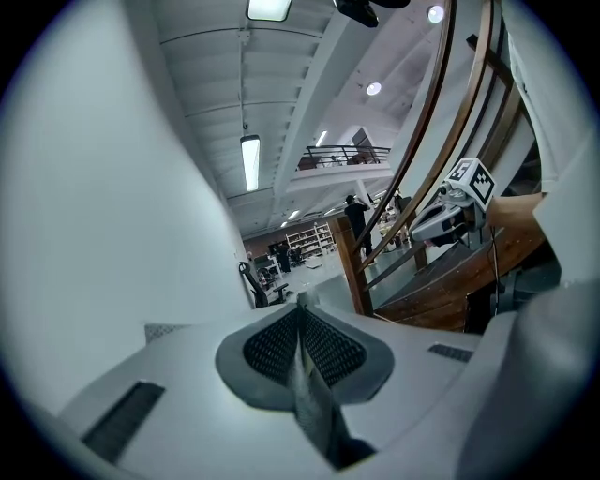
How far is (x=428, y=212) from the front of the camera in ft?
0.761

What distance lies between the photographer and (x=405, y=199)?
6.036 ft

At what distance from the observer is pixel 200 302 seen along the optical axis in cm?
59.1

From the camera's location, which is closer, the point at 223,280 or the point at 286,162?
the point at 223,280

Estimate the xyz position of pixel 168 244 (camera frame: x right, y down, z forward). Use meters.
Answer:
(-0.560, 0.037, 0.476)

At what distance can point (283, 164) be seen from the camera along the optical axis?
2110 mm

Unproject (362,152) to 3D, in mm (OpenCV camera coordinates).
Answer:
(2266, -2980, 4350)

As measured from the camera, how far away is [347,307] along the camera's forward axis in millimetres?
1991

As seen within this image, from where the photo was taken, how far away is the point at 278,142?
5.772ft

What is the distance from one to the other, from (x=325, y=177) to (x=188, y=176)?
10.926ft

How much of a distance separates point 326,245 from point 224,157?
4.807m

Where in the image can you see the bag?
(311,398)

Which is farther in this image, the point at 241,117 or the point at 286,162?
the point at 286,162

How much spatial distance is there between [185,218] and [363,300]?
1.726 m

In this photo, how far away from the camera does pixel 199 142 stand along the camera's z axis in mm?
1192

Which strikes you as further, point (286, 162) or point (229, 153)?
point (286, 162)

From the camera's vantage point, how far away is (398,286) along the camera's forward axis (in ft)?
6.095

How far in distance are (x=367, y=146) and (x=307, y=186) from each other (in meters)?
3.254
